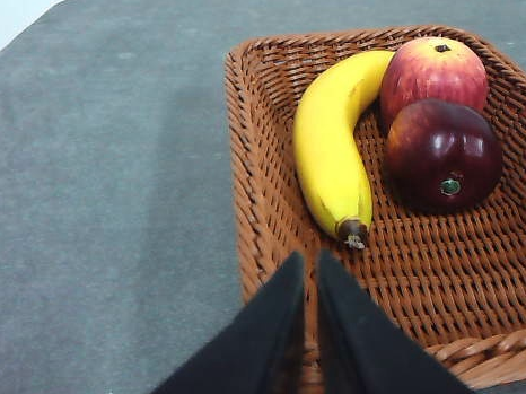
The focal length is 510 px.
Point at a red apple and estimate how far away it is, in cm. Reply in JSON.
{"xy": [439, 68], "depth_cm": 31.8}
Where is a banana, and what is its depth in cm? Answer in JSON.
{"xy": [333, 181], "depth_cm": 26.5}
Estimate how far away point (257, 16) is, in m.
0.612
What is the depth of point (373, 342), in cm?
8.1
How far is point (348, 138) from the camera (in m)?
0.300
